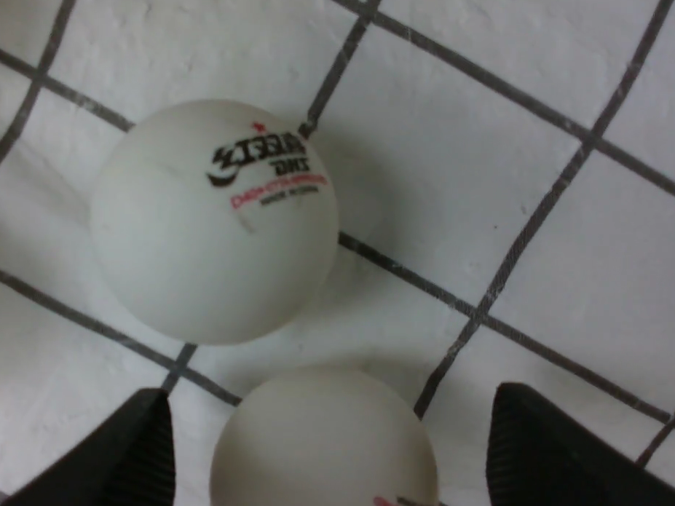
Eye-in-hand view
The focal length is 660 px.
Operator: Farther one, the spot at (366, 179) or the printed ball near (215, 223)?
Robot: spot at (366, 179)
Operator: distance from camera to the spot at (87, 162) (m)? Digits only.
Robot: 0.125
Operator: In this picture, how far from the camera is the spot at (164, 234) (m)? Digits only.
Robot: 0.091
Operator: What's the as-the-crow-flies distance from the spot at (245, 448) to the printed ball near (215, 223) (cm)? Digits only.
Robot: 3.8
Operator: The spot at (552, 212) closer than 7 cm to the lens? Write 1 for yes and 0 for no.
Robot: 0
